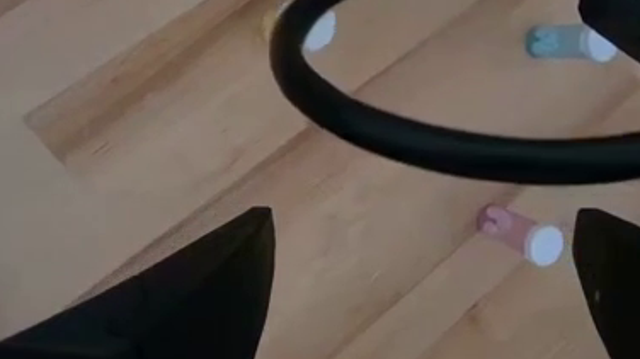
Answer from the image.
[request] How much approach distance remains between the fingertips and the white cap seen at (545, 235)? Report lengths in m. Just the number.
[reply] 0.207
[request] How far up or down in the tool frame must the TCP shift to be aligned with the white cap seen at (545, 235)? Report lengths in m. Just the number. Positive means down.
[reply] 0.120
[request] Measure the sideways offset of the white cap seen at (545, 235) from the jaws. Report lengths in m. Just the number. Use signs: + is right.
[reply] 0.092
